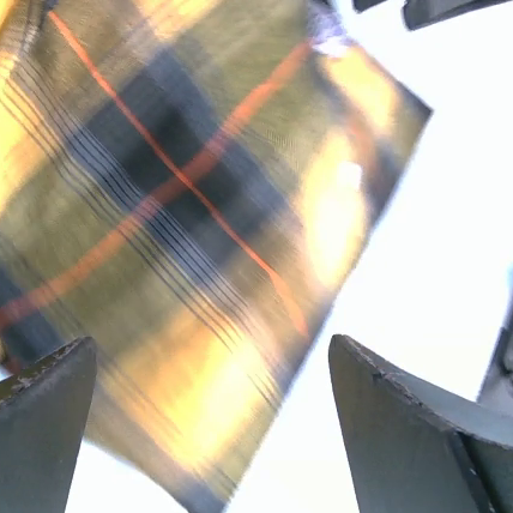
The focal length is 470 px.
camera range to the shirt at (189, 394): 18.9 centimetres.
